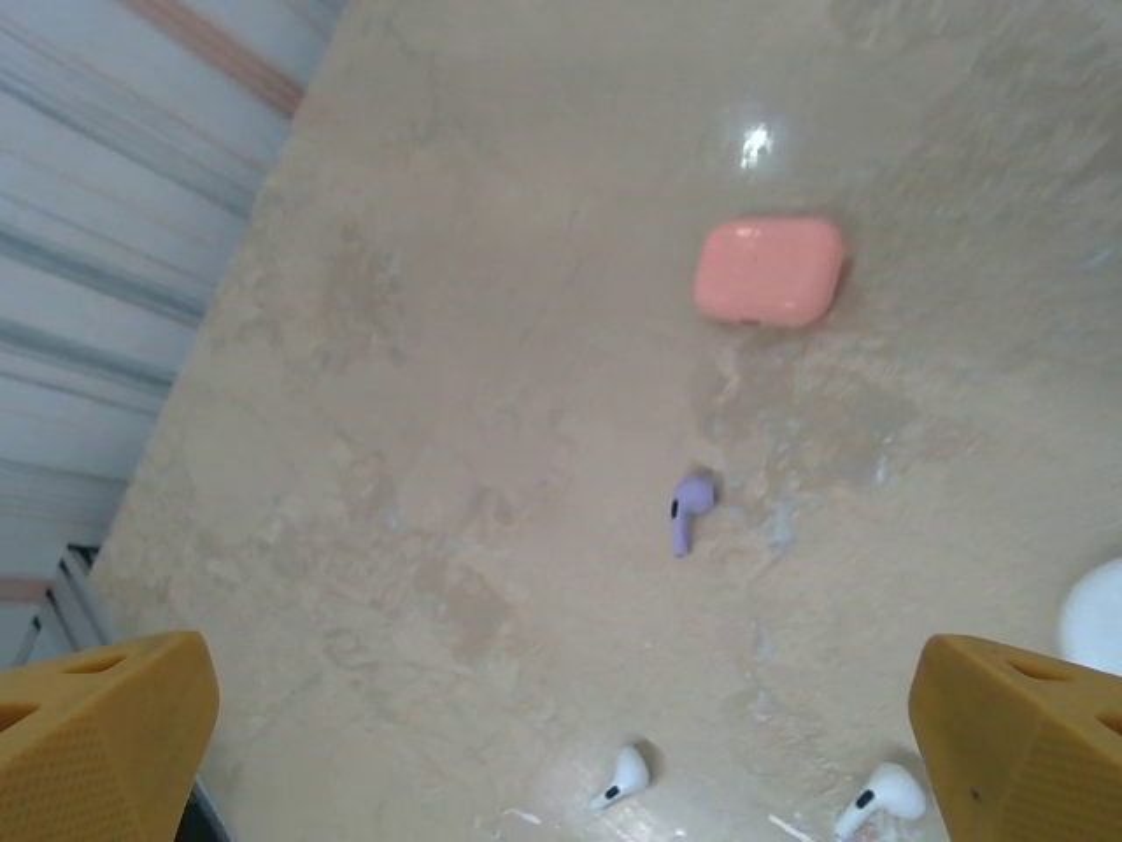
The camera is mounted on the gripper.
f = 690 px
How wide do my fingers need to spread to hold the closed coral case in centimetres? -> 5.9
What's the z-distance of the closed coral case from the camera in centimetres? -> 27.8
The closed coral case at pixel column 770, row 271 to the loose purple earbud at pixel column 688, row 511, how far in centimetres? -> 10.3
